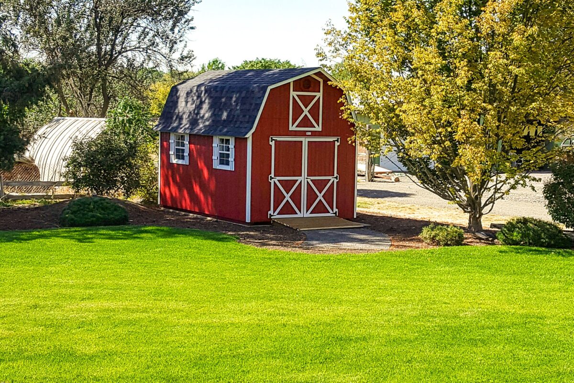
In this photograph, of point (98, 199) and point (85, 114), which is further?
point (85, 114)

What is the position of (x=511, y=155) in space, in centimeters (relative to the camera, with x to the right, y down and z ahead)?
(507, -82, 1592)

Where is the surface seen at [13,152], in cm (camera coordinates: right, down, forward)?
(-746, -107, 1917)

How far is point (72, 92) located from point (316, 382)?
98.7ft

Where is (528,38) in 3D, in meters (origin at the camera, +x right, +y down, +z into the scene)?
(5.20, -3.29, 15.14)

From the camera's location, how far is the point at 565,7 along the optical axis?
15.8 meters

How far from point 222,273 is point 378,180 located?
23799mm

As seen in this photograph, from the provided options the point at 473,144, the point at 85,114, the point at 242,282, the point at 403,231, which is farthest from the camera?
the point at 85,114

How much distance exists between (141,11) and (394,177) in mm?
14496

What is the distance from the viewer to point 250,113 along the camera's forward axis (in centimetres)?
1823

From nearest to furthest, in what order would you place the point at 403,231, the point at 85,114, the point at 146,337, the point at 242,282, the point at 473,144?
the point at 146,337
the point at 242,282
the point at 473,144
the point at 403,231
the point at 85,114

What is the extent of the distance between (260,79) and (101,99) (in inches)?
802

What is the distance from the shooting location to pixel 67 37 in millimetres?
29688

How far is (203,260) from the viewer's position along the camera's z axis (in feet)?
43.5

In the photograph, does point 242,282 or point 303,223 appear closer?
point 242,282

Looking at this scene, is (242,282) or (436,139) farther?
(436,139)

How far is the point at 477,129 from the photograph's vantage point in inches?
594

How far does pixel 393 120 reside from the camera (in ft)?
56.2

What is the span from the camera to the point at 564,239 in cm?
1568

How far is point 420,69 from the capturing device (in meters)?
16.3

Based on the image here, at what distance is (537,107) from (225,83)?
874cm

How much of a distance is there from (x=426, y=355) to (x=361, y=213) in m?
13.9

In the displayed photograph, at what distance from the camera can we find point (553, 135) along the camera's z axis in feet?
54.6
